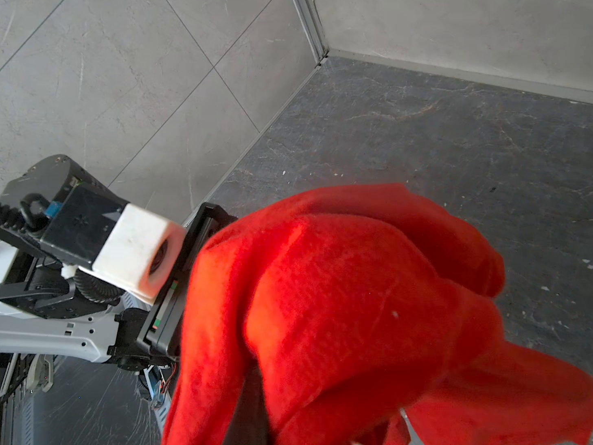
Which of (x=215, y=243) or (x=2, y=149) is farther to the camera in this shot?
(x=2, y=149)

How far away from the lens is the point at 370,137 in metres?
0.571

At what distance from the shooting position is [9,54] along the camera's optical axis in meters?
0.431

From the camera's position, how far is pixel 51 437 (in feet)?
1.948

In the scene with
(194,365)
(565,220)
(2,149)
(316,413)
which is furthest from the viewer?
(2,149)

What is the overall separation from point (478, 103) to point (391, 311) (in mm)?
554

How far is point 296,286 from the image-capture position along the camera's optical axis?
81 mm

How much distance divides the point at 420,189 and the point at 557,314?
22.5 centimetres

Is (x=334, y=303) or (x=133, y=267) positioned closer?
(x=334, y=303)

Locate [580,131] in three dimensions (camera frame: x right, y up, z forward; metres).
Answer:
(0.397, 0.120, 0.411)

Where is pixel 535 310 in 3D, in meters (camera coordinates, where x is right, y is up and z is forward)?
(0.286, -0.099, 0.353)

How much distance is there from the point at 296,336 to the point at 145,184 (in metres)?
0.733

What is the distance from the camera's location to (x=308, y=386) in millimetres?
71

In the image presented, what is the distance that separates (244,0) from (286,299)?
0.745 meters

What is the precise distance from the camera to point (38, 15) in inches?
16.91

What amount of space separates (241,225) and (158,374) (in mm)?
589

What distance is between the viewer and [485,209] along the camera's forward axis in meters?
0.422

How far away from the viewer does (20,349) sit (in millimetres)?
359

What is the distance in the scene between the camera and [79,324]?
412 millimetres

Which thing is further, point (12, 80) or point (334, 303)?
point (12, 80)

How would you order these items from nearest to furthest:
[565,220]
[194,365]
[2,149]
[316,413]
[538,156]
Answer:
[316,413]
[194,365]
[565,220]
[538,156]
[2,149]

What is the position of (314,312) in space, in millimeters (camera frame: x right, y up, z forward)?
(5, -23, 77)

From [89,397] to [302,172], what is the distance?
2.207ft
